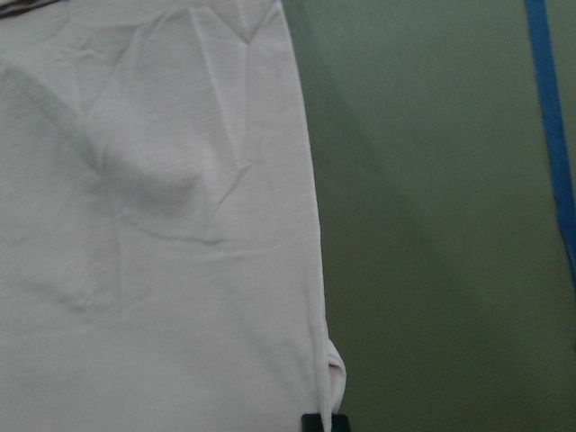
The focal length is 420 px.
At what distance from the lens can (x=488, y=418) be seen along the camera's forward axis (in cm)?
21.5

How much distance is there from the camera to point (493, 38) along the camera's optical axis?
208 mm

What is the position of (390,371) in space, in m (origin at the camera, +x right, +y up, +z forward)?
(0.053, -0.082, 0.217)

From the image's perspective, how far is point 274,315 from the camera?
21.0 centimetres

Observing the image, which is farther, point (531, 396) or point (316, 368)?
point (531, 396)

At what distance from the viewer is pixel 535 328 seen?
0.696 feet

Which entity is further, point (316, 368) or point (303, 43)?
point (303, 43)

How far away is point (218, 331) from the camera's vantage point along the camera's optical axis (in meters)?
0.216

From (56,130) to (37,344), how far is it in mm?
116

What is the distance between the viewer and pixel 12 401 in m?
0.228

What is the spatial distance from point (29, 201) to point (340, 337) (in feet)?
0.594

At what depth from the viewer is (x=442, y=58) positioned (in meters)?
0.209

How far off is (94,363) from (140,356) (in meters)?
0.026

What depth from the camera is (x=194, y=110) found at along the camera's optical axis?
216 millimetres

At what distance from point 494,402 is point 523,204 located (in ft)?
0.339

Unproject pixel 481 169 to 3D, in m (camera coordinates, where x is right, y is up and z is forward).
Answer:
(0.097, 0.023, 0.211)

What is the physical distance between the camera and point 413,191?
213 mm

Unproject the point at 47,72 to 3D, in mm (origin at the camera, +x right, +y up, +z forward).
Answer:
(-128, 75, 219)

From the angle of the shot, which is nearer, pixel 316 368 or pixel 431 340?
pixel 316 368

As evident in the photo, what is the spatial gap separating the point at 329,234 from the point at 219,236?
0.189ft

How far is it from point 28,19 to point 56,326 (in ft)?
0.538
